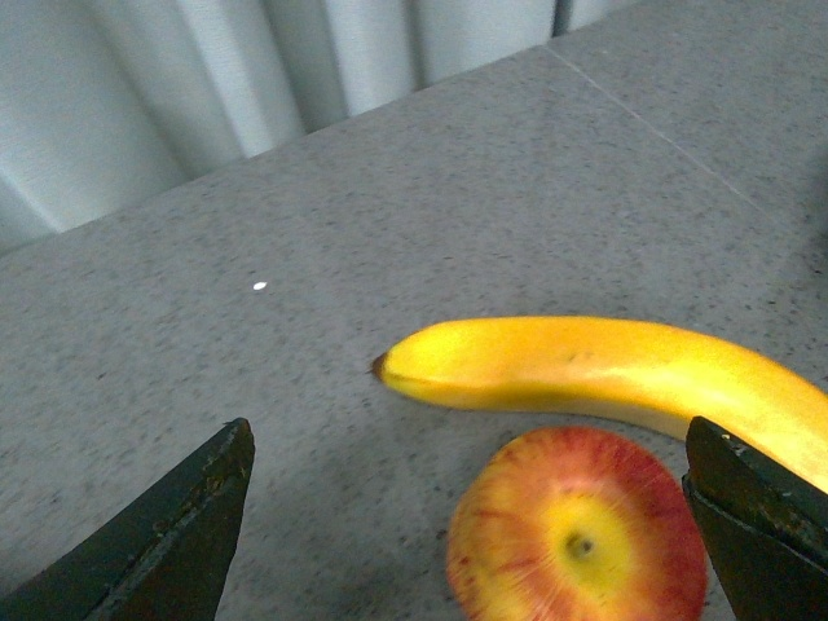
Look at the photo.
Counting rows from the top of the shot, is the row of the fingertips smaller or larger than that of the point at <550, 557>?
smaller
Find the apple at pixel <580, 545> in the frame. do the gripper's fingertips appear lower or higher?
higher
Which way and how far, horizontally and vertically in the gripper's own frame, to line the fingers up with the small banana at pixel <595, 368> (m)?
0.058 to the right; 0.040 down
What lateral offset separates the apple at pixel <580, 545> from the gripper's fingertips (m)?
0.033 to the right
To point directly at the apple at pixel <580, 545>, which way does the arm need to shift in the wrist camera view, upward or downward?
down
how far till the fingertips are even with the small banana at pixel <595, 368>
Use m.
0.076
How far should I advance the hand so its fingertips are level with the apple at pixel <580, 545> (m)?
0.005
